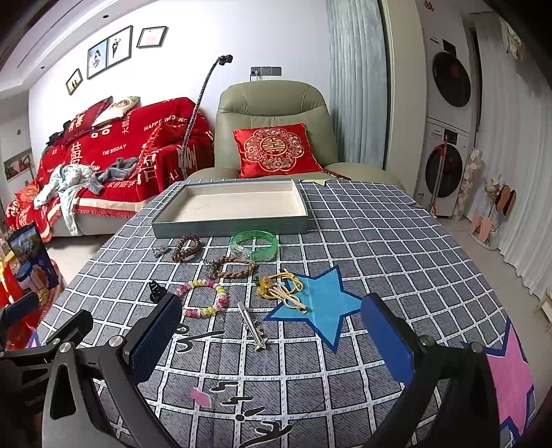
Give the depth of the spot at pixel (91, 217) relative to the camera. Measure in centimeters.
105.9 cm
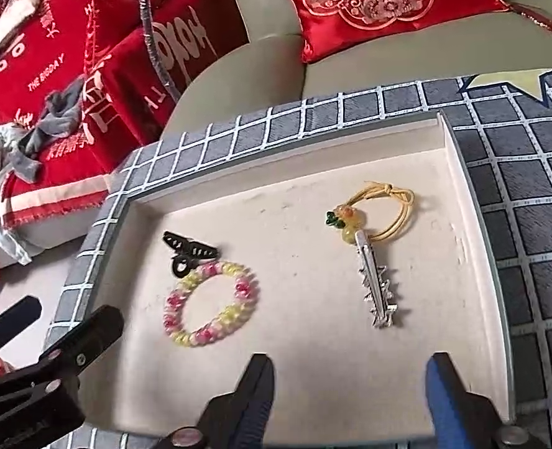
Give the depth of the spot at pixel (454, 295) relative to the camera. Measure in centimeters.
19.3 cm
